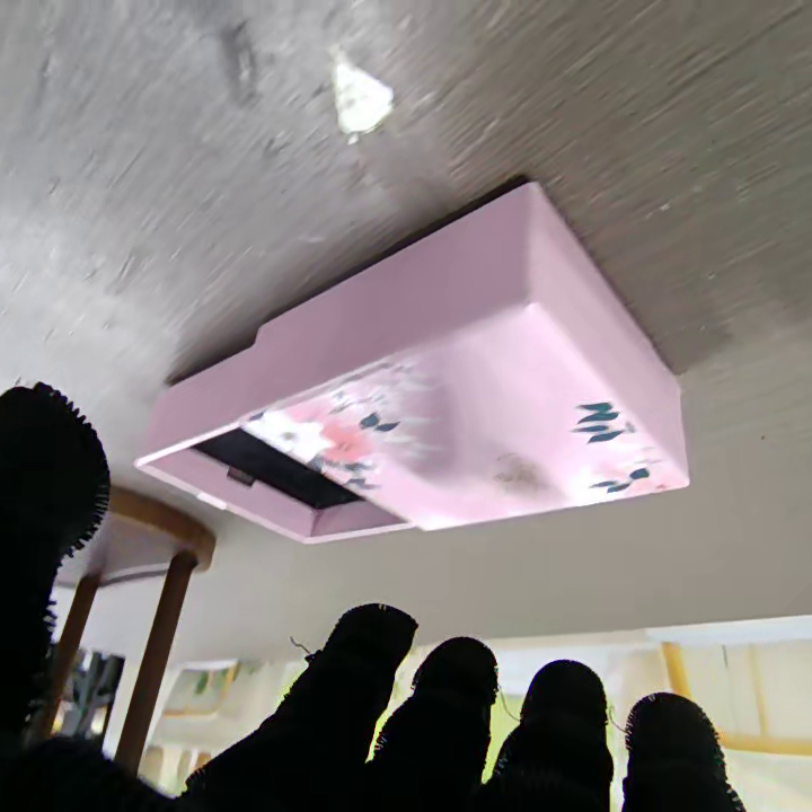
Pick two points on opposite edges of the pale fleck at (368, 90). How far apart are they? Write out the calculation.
Actual size ≈ 1.2 cm
Edge pixels: (332, 95), (390, 87)
Size in pixels = √((390 − 332)² + (95 − 87)²) = 59 px
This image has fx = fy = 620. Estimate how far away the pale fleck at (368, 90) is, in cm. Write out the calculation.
Distance = focal length × actual size ÷ size in pixels = 620 × 1.2 ÷ 59 = 12.6 cm
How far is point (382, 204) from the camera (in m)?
0.14
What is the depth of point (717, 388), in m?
0.18
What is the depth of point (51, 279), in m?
0.18
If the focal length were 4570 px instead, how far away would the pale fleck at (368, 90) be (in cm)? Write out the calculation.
Distance = focal length × actual size ÷ size in pixels = 4570 × 1.2 ÷ 59 = 92.9 cm
